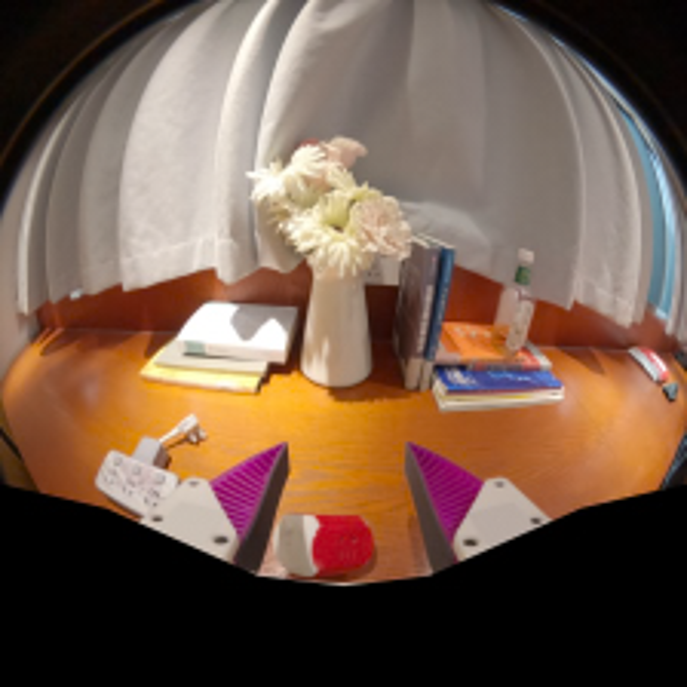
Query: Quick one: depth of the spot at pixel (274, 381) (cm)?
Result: 45.6
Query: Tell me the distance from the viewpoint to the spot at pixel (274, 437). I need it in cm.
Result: 34.8
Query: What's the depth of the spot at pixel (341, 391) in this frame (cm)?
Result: 44.2
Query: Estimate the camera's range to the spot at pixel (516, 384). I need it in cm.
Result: 41.2
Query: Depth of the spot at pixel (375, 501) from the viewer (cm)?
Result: 26.6
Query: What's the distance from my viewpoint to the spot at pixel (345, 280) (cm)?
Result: 38.9
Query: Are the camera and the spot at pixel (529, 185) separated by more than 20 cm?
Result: yes
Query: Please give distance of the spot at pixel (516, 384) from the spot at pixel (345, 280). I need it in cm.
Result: 35.7
